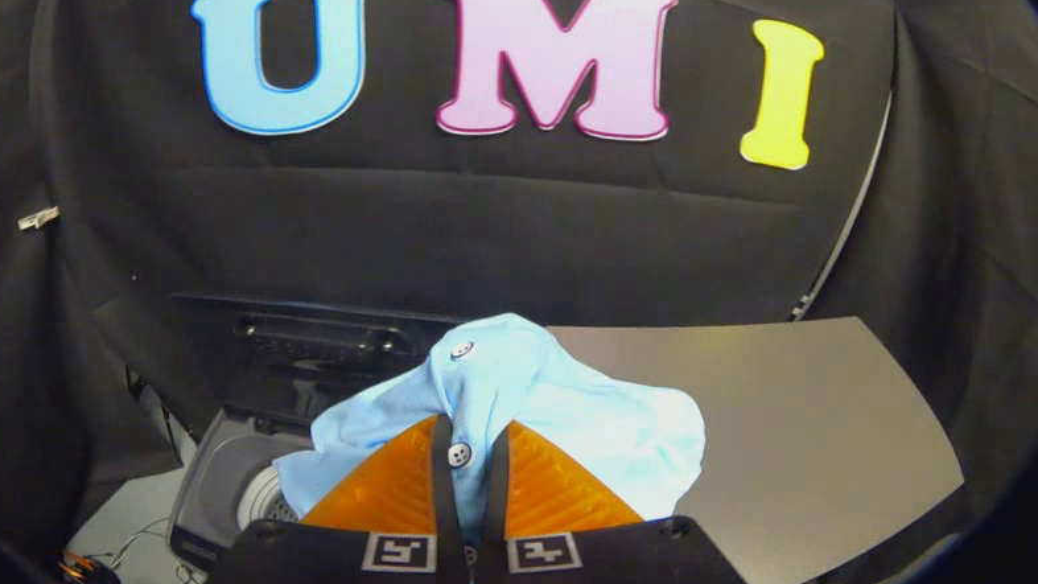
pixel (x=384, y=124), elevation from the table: 6 inches
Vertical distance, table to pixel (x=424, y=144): 4 inches
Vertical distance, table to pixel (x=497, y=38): 11 inches
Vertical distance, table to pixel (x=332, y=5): 14 inches
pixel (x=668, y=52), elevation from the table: 11 inches
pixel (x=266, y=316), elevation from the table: 0 inches
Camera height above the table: 10 inches
